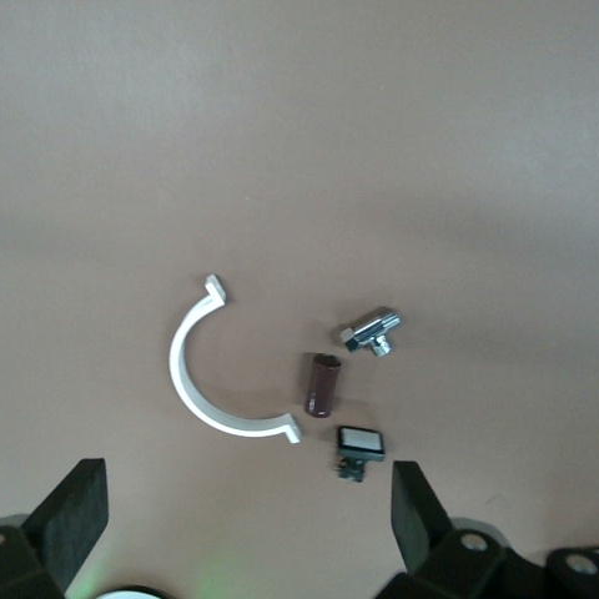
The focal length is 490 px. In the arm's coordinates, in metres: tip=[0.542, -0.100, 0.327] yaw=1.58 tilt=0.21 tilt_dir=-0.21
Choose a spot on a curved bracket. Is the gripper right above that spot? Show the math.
Curved bracket: at (246, 427)
Where the gripper would land: (284, 270)
Gap right in the picture ≈ -0.043 m
Gap up in the picture ≈ -0.172 m
Picture right, in the arm's axes = (cos(yaw), sin(yaw)) = (cos(1.58), sin(1.58)) = (-0.009, 1.000)
Picture up, in the arm's axes = (-sin(yaw), cos(yaw)) = (-1.000, -0.009)
Move = gap right × picture right + gap up × picture up = -0.043 × (-0.009, 1.000) + (-0.172) × (-1.000, -0.009) = (0.172, -0.041) m
Goal = tip + move = (0.542, -0.100) + (0.172, -0.041) = (0.714, -0.141) m
Length of the move = √(0.172² + (-0.041)²) = 0.177 m
Lined up (within 0.02 m)? 0.177 ≥ 0.02, so no
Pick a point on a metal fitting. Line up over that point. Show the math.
Metal fitting: at (368, 331)
Where the gripper would land: (284, 270)
Gap right in the picture ≈ 0.083 m
Gap up in the picture ≈ -0.058 m
Picture right, in the arm's axes = (cos(yaw), sin(yaw)) = (cos(1.58), sin(1.58)) = (-0.009, 1.000)
Picture up, in the arm's axes = (-sin(yaw), cos(yaw)) = (-1.000, -0.009)
Move = gap right × picture right + gap up × picture up = 0.083 × (-0.009, 1.000) + (-0.058) × (-1.000, -0.009) = (0.057, 0.084) m
Goal = tip + move = (0.542, -0.100) + (0.057, 0.084) = (0.599, -0.016) m
Length of the move = √(0.057² + 0.084²) = 0.102 m
Lined up to begin with (within 0.02 m)? 0.102 ≥ 0.02, so no
